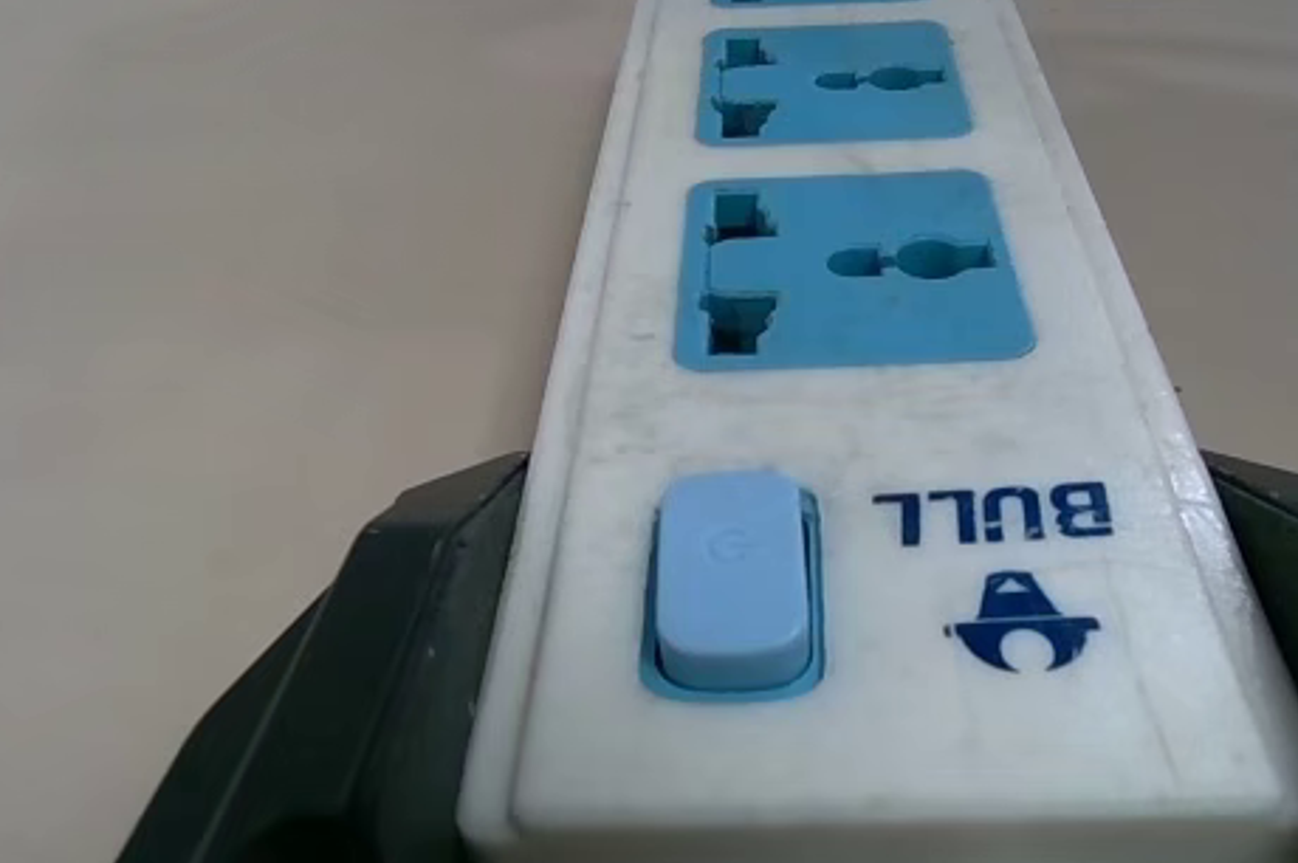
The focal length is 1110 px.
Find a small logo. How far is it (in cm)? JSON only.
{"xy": [1011, 604], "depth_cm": 7.8}
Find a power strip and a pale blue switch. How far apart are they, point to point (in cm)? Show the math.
Power strip: pixel (887, 706), depth ≈ 7.3 cm
Pale blue switch: pixel (735, 607), depth ≈ 7.5 cm
Difference in the image plane ≈ 1.2 cm
Depth difference = 7.5 - 7.3 = 0.2 cm
Straight-line distance = sqrt(difference in the image plane^2 + depth difference^2) = sqrt(1.2^2 + 0.2^2) = 1.2 cm
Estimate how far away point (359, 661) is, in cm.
6.8
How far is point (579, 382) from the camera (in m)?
0.100
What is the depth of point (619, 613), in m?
0.079
